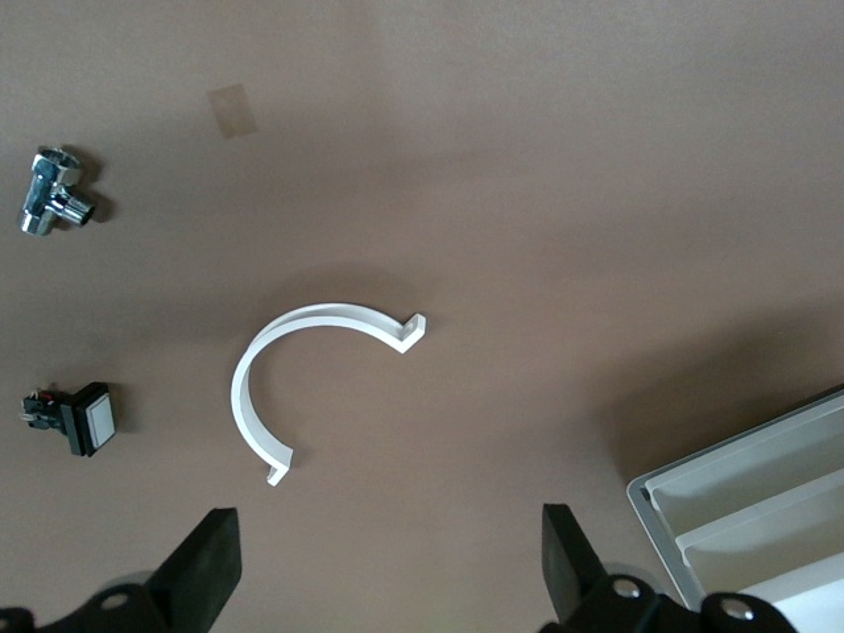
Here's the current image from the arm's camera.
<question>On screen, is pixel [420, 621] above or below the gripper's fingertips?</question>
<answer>Below</answer>
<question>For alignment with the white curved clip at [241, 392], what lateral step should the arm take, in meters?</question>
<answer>Left 0.136 meters</answer>
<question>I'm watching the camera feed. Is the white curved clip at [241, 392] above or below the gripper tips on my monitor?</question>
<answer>Above</answer>
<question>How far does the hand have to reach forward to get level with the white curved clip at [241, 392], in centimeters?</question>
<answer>24.0 centimeters</answer>
